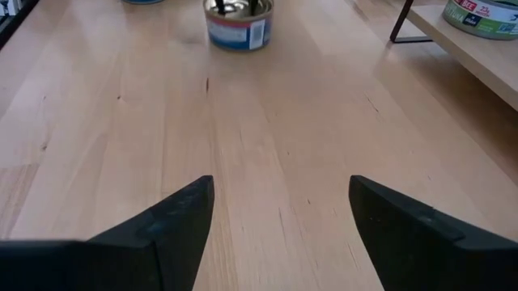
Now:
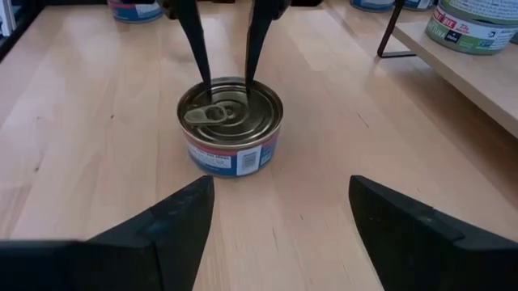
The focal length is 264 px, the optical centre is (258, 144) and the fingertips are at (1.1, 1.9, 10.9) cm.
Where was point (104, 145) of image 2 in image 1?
[110, 125]
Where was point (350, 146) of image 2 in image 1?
[358, 133]
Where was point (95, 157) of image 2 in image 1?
[102, 137]
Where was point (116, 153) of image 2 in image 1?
[123, 134]
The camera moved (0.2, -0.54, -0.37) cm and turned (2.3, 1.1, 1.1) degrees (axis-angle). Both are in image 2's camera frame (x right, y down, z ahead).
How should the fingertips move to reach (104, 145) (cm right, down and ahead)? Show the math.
In image 1: (110, 125)
Lens distortion: small
With the camera's turn undone = (110, 125) rotated by (-2.3, -1.1, -1.1) degrees = (103, 138)
Parallax in y = 138 − 145 = -7 px, too small to triangulate
Depth by eye ≈ 23.6 cm
Right of the camera = (x − centre x) × depth / focal length = (104 − 258) × 23.6 / 264 = -13.8 cm
Down from the camera = (y − centre y) × depth / focal length = (145 − 144) × 23.6 / 264 = 0.1 cm
From the fingertips = (right, down, depth) − fingertips = (-13.8, 0.1, 23.6) − (1.1, 1.9, 10.9) = (-14.9, -1.8, 12.7) cm
Between the fingers? no
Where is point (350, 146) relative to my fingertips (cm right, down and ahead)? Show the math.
In image 1: (358, 133)
Lens distortion: small
With the camera's turn undone = (358, 133) rotated by (-2.3, -1.1, -1.1) degrees = (352, 142)
Parallax in y = 142 − 146 = -4 px, too small to triangulate
Depth by eye ≈ 25.2 cm
Right of the camera = (x − centre x) × depth / focal length = (350 − 258) × 25.2 / 264 = 8.8 cm
Down from the camera = (y − centre y) × depth / focal length = (146 − 144) × 25.2 / 264 = 0.2 cm
From the fingertips = (right, down, depth) − fingertips = (8.8, 0.2, 25.2) − (1.1, 1.9, 10.9) = (7.7, -1.7, 14.3) cm
Between the fingers? no
